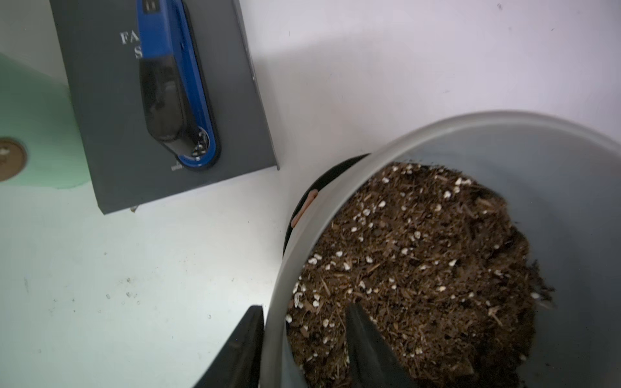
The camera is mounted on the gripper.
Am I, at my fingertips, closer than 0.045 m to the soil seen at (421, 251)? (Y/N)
N
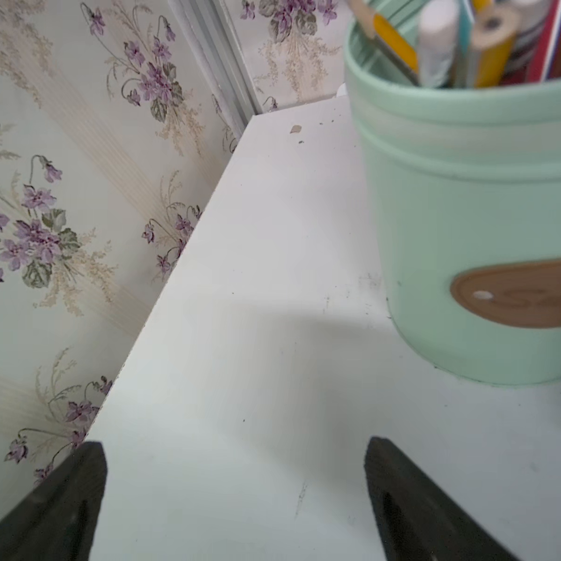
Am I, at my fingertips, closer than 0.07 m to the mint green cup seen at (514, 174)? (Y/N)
N
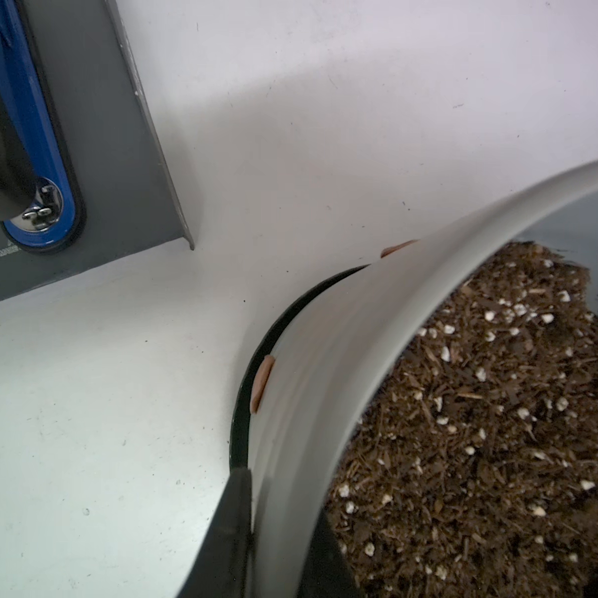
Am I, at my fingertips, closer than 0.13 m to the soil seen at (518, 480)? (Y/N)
Y
